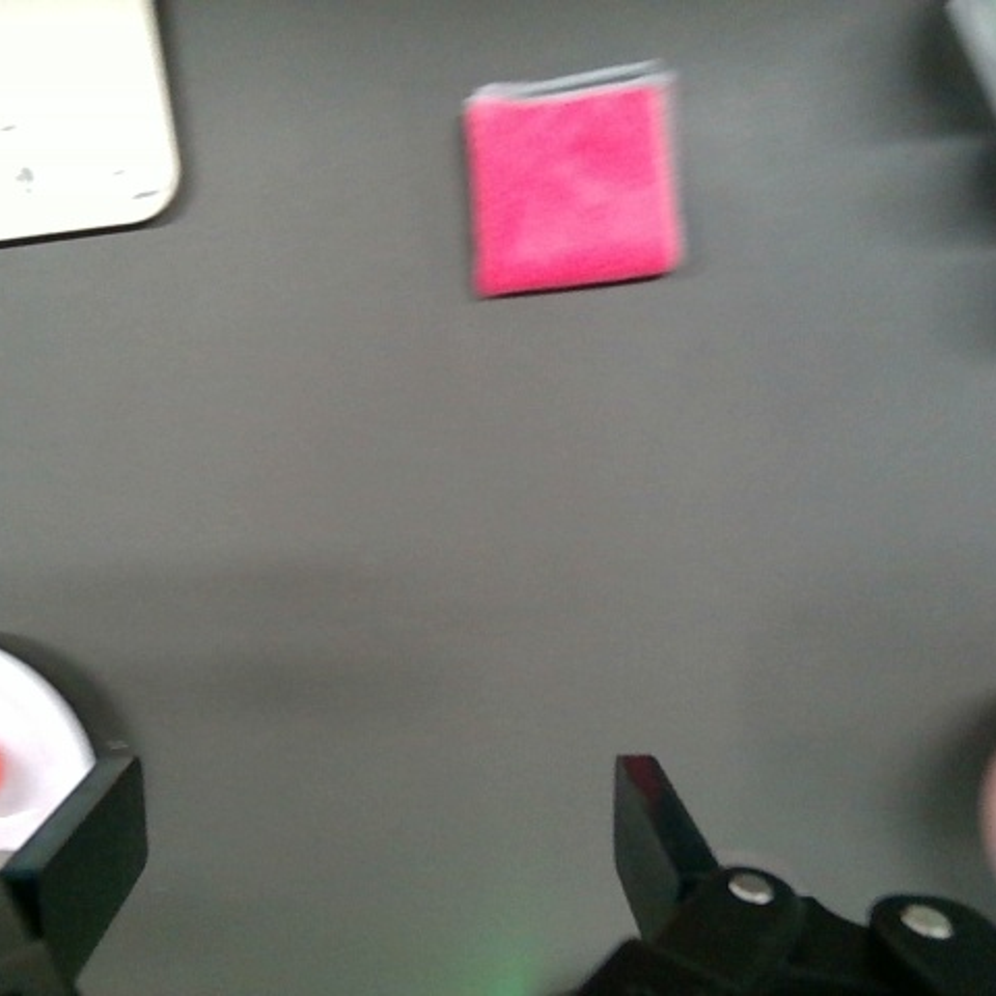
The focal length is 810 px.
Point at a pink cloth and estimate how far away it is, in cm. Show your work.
Location: (573, 191)
Endpoints: (566, 78), (580, 285)
Size in pixels = √((580 - 566)² + (285 - 78)²) = 207 px
True size ≈ 12.2 cm
Distance from the camera = focal length · true size / size in pixels = 810 · 12.2 / 207 = 47.7 cm
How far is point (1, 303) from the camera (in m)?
0.552
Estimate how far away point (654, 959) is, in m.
0.086
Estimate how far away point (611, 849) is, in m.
0.590
